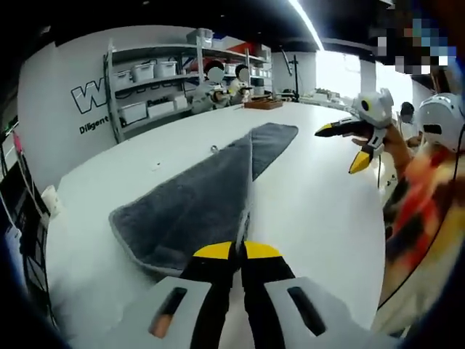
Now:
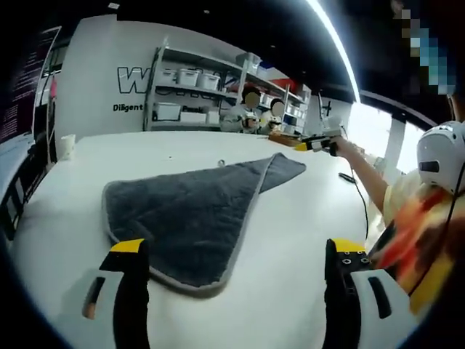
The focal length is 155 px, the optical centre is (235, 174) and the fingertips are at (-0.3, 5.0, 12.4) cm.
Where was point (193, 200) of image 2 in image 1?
[201, 202]
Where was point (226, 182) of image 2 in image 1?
[226, 170]
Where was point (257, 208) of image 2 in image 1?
[266, 186]
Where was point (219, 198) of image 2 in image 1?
[226, 191]
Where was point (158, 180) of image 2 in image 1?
[158, 192]
